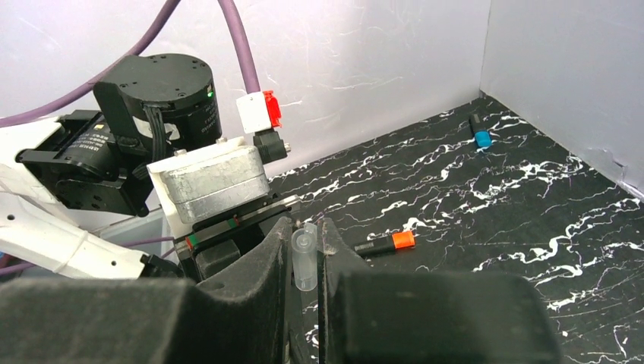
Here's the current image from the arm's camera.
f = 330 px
I'd like the distance from the camera to the spot at pixel (181, 255). Give it in m.
Answer: 0.186 m
When you look at this picture and think about how far things are from the camera, which would you say is nearer, the blue cap at pixel (480, 137) or the orange-capped black marker at pixel (387, 243)?
Answer: The orange-capped black marker
From the camera's point of view, how much farther is the spot at pixel (381, 181) than the spot at pixel (191, 20)? Give it in m.
Answer: 0.143 m
What's the z-distance of the spot at pixel (574, 137) from the camera? Give it in m.
Answer: 0.620 m
At what distance from the camera does the spot at pixel (48, 18) appear? Give it in m.
Answer: 0.479 m
